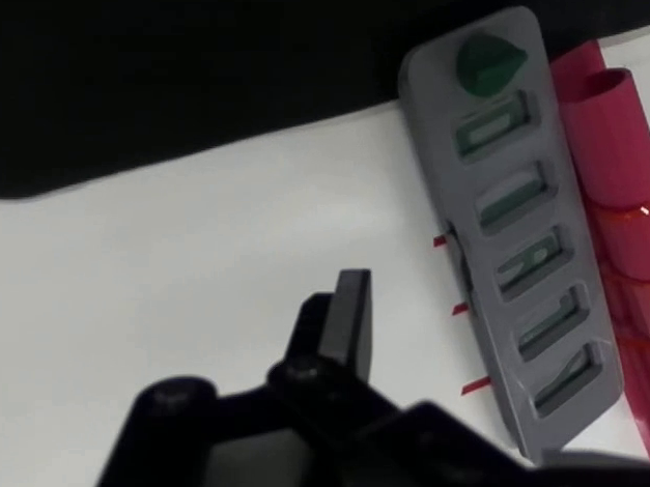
How far are the point at (x=318, y=314) and the grey slotted strip at (x=532, y=229) from each other? [cm]
approx. 10.8 centimetres
Please report the distance between the lens and the point at (x=416, y=338). [cm]
approx. 22.4 centimetres
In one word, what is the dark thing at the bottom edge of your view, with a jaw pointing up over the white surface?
Gripper
what is distance between the pink roll at (x=645, y=252) and the point at (x=416, y=338)
[cm]
approx. 8.4 centimetres
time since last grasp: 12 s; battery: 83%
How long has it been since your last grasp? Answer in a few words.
12 seconds
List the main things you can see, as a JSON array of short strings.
["grey slotted strip", "pinkish-red rolls", "white surface", "black gripper"]
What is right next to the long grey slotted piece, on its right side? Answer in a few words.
Pinkish-red rolls or tubes
